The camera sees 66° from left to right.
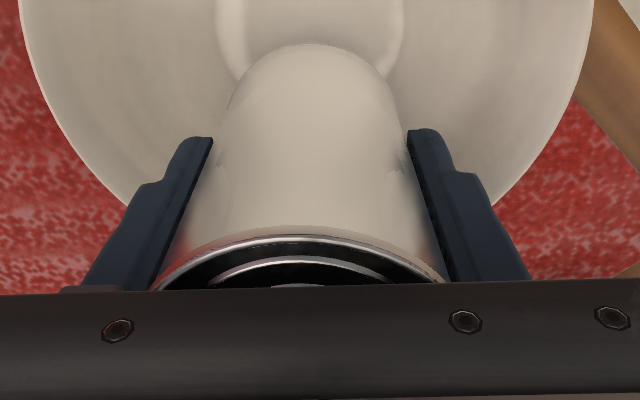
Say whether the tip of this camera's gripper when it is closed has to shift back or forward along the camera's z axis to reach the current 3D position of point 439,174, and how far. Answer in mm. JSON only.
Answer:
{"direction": "back", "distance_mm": 33}

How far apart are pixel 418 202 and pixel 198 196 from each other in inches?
1.84

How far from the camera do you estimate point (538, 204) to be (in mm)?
263

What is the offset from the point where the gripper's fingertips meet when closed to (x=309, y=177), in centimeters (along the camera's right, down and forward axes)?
(0.1, 0.9, -7.2)

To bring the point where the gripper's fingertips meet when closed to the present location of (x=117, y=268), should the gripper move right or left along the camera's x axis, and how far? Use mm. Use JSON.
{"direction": "left", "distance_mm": 39}

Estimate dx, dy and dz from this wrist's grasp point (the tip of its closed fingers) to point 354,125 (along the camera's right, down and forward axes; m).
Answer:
(0.011, -0.004, -0.047)

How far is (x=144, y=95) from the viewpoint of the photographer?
0.682ft

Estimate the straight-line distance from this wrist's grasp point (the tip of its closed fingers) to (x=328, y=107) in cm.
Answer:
4.3

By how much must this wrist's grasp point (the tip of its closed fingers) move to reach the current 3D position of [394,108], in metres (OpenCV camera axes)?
(0.028, -0.017, 0.001)

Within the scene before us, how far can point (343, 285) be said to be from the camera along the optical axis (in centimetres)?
7.8

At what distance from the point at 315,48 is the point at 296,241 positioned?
0.344ft

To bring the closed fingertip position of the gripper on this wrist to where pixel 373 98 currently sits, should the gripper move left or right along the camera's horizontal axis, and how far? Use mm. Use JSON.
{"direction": "right", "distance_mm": 18}

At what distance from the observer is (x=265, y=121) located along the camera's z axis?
4.60 inches

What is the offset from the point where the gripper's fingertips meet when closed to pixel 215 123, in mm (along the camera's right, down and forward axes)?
(-44, -21, 60)

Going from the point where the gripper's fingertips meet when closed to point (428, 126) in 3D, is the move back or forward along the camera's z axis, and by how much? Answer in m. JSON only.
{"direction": "forward", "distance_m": 0.057}

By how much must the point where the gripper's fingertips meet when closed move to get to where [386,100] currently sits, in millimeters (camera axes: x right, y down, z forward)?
(24, -18, -9)

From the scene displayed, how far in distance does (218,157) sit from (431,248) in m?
0.053

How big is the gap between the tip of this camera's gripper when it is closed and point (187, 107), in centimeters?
8.2

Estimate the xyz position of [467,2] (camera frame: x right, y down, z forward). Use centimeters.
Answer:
(5.8, -7.7, 19.3)

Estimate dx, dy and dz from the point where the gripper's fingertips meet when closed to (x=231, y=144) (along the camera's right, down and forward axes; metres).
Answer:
(-0.018, 0.000, -0.048)
